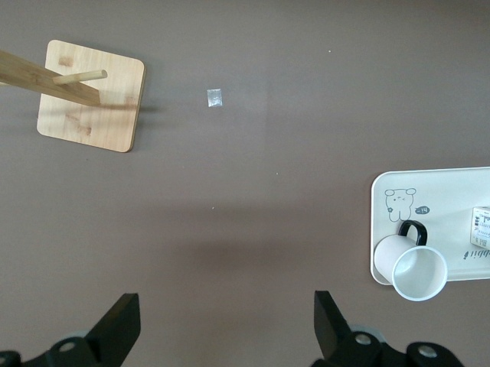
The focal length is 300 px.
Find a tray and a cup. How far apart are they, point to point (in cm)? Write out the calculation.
Tray: at (438, 198), depth ~ 55.4 cm
Cup: at (414, 267), depth ~ 54.8 cm
Gap across the image ~ 13.7 cm
Depth gap = 55.4 - 54.8 = 0.6 cm
Straight-line distance = sqrt(gap across the image**2 + depth gap**2) = sqrt(13.7**2 + 0.6**2) = 13.7 cm
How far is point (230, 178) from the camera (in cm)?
53.4
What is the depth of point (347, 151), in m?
0.536
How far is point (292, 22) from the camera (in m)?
0.504
